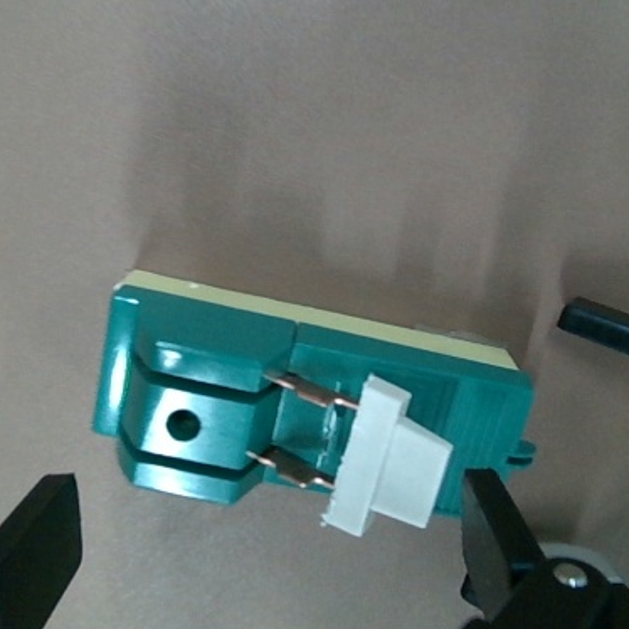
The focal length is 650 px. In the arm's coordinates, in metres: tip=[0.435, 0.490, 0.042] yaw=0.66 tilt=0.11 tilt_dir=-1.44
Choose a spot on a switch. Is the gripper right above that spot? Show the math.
Switch: at (278, 402)
Spot straight below the gripper: (274, 473)
Offset right in the picture ~ 0.001 m
Offset up in the picture ~ 0.017 m
Picture right, in the arm's axes = (cos(yaw), sin(yaw)) = (cos(0.66), sin(0.66)) = (0.790, 0.613)
Picture up, in the arm's axes = (-sin(yaw), cos(yaw)) = (-0.613, 0.790)
Move = offset right * picture right + offset up * picture up = 0.001 * (0.790, 0.613) + 0.017 * (-0.613, 0.790) = (-0.010, 0.014) m
Goal = tip + move = (0.435, 0.490) + (-0.010, 0.014) = (0.425, 0.504) m
Length of the move = sqrt((-0.010)**2 + 0.014**2) = 0.017 m
Lined up (within 0.02 m)? 0.017 < 0.02, so yes
